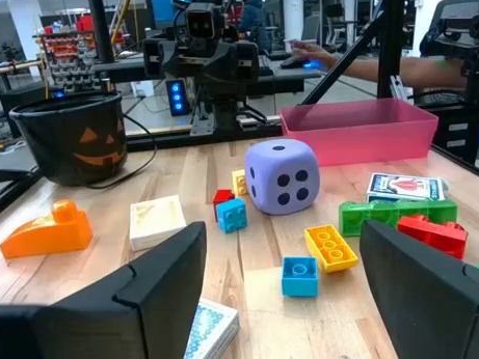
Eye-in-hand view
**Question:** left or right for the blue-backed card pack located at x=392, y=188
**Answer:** Right.

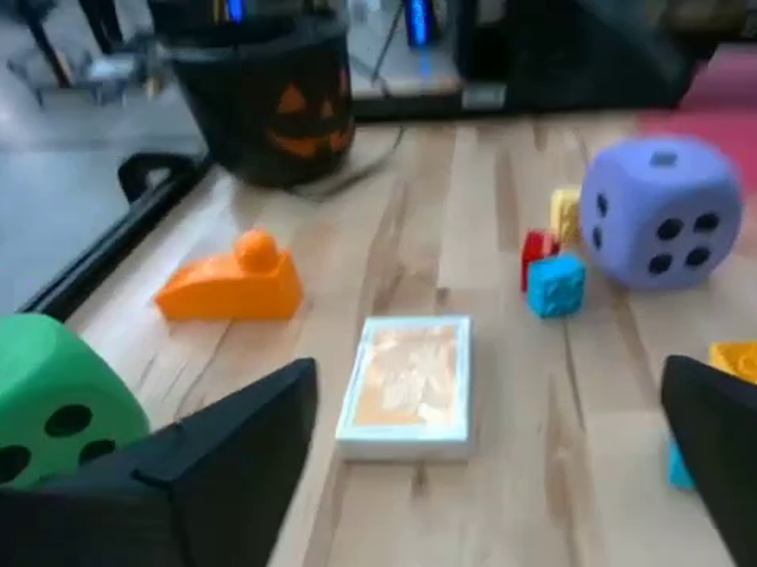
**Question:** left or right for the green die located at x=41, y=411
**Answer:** Left.

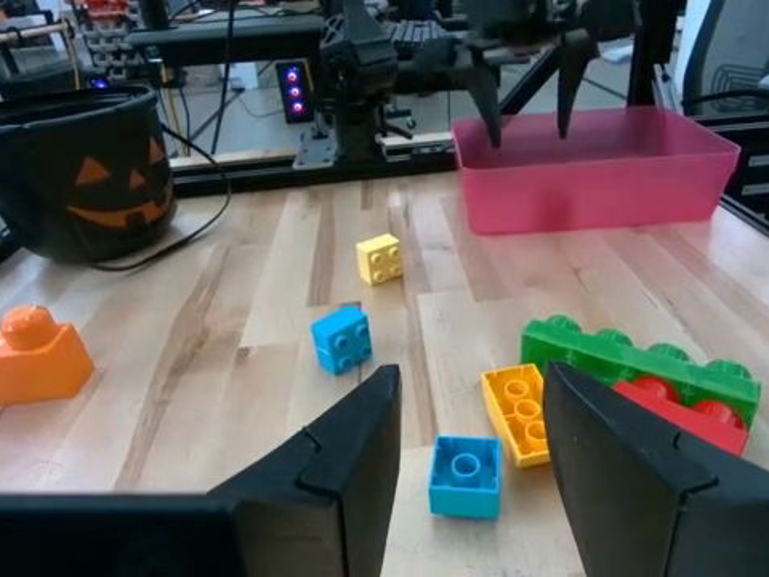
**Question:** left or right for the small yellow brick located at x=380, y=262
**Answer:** Left.

